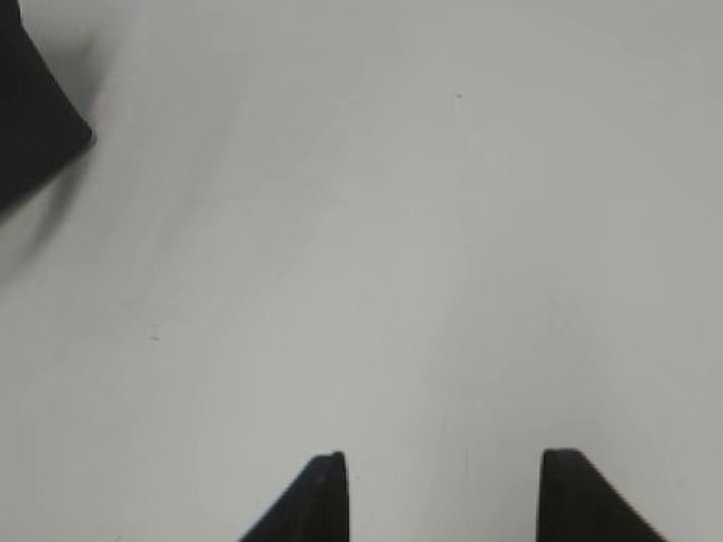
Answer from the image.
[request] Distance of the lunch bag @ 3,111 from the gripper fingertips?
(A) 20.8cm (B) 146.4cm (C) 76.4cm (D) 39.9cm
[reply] D
